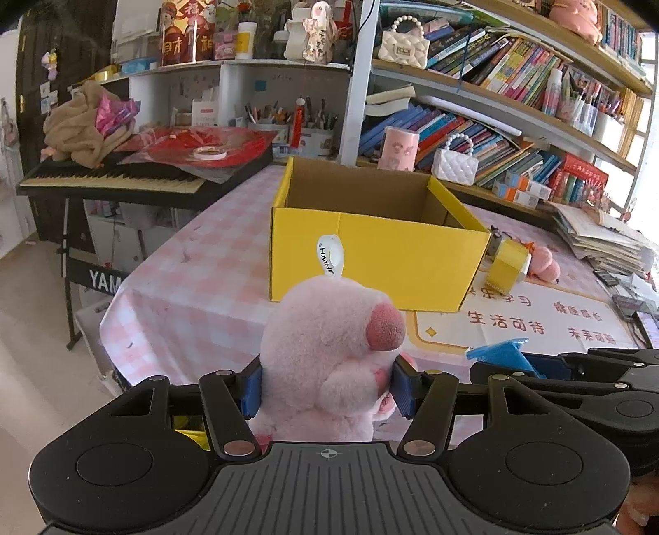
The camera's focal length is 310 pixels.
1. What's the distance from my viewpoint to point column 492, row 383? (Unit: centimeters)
8.8 cm.
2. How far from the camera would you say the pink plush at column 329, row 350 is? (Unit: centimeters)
11.7 cm.
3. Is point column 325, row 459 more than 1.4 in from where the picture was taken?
Yes.
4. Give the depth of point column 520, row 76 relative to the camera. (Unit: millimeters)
594 mm.
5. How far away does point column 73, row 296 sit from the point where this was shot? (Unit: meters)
1.067 m.
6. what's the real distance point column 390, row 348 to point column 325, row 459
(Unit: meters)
0.065 m.
